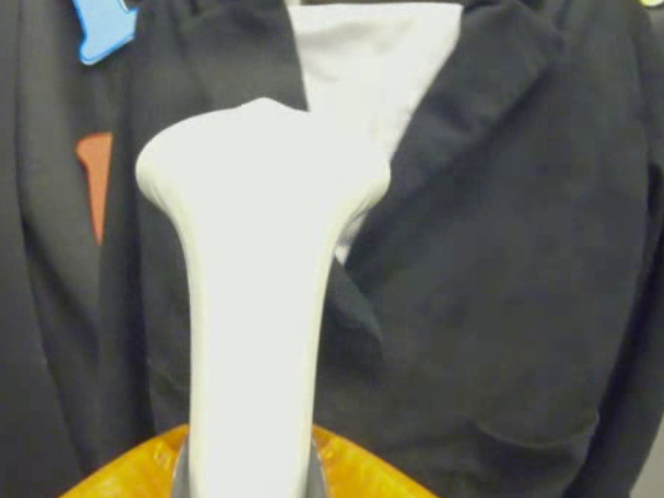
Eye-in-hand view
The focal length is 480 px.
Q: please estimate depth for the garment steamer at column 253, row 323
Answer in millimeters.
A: I'd say 125mm.
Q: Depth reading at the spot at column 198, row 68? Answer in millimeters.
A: I'd say 279mm.
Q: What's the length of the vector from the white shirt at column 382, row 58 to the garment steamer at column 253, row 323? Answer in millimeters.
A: Roughly 215mm.
